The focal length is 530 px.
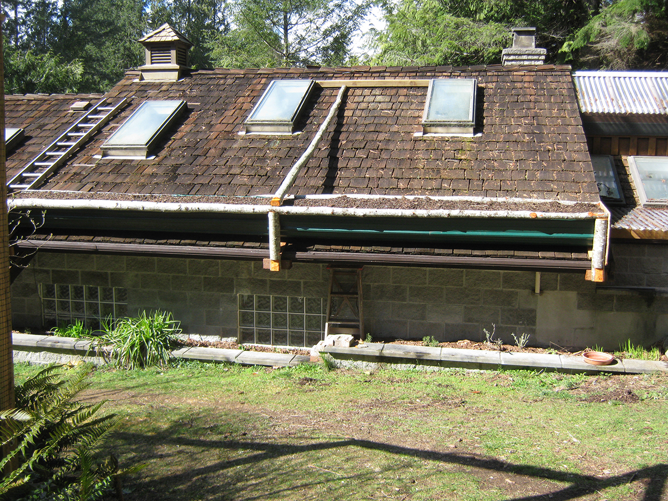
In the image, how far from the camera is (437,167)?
7.70 meters

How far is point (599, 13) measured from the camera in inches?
648

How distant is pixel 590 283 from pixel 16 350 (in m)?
8.44

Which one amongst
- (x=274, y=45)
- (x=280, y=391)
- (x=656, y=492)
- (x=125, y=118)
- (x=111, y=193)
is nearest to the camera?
(x=656, y=492)

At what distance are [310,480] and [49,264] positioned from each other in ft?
22.1

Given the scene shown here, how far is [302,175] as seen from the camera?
7.87 meters

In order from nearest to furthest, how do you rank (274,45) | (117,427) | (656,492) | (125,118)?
1. (656,492)
2. (117,427)
3. (125,118)
4. (274,45)

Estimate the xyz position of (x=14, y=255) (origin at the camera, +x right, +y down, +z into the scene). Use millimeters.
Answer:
(-4566, 68, 7621)

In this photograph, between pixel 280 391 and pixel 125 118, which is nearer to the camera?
pixel 280 391

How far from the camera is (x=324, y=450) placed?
4863 millimetres

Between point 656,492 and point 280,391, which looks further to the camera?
point 280,391

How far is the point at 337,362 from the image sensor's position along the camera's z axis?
733 cm

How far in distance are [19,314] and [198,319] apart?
10.8 ft

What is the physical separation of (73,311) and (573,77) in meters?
10.3

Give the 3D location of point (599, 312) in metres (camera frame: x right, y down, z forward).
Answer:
(3.69, 0.86, 7.42)

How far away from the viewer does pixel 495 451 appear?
16.0 ft

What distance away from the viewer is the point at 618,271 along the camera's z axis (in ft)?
24.6

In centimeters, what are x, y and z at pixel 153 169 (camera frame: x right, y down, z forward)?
(-284, -128, 841)

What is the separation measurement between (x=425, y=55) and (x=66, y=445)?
18.4 m

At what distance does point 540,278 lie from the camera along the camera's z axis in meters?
7.41

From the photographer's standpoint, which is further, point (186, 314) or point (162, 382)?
point (186, 314)

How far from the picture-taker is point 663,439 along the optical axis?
509 cm

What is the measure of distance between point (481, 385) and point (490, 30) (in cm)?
1398
